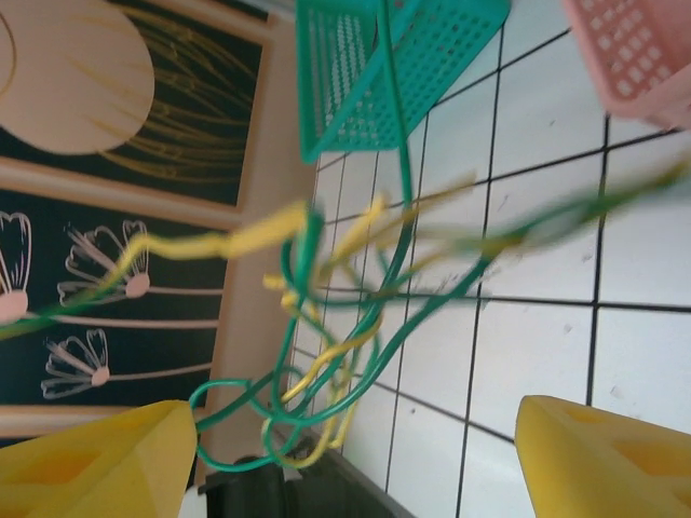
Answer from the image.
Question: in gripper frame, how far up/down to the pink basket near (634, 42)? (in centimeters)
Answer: 7.7 centimetres up

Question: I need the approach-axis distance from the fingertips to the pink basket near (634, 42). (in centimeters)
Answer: about 18.8 centimetres

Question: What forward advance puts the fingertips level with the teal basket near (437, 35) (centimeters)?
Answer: about 33.8 centimetres

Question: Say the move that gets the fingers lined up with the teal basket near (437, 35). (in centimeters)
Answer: 7.5 centimetres right; 8.6 centimetres up

